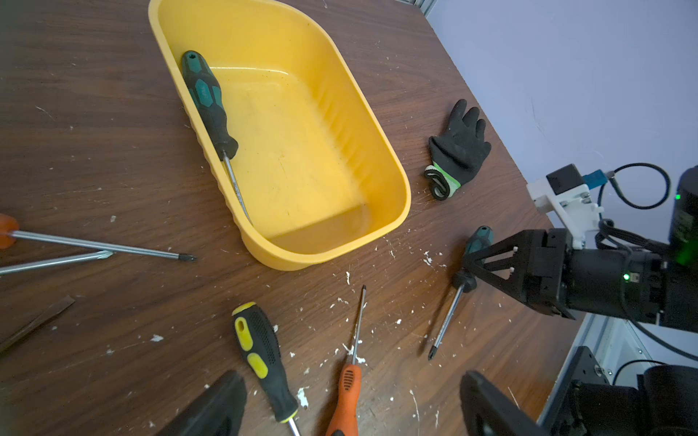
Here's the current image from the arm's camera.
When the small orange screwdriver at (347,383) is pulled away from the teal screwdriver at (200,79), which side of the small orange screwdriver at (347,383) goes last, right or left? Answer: left
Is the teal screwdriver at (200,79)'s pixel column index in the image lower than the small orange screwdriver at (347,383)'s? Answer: yes
